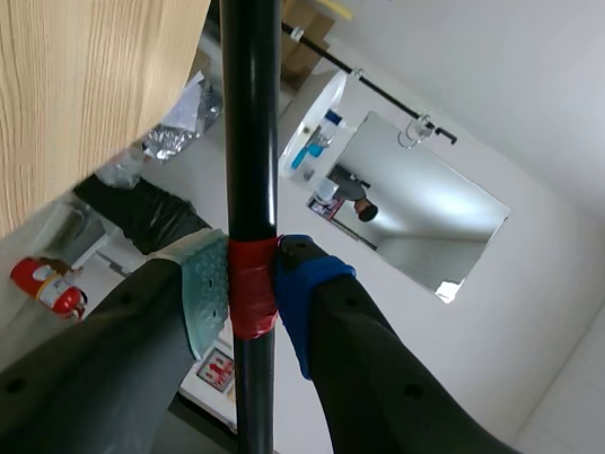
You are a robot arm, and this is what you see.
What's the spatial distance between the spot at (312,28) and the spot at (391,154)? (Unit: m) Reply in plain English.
About 0.76 meters, straight-line.
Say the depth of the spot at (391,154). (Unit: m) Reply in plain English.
Approximately 2.42 meters.
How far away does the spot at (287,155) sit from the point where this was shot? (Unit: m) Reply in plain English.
The depth is 2.09 meters.
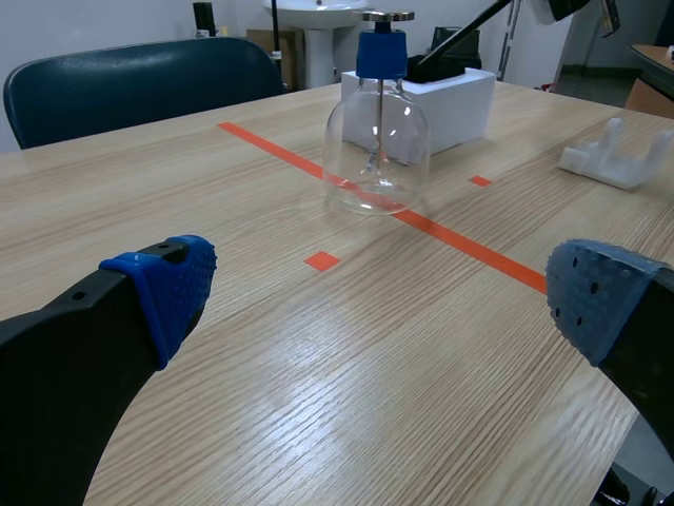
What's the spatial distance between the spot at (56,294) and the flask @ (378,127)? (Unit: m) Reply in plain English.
About 0.25 meters, straight-line.
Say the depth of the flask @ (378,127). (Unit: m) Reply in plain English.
Approximately 0.31 meters.
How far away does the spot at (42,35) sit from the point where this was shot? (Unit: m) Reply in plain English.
The depth is 1.10 meters.
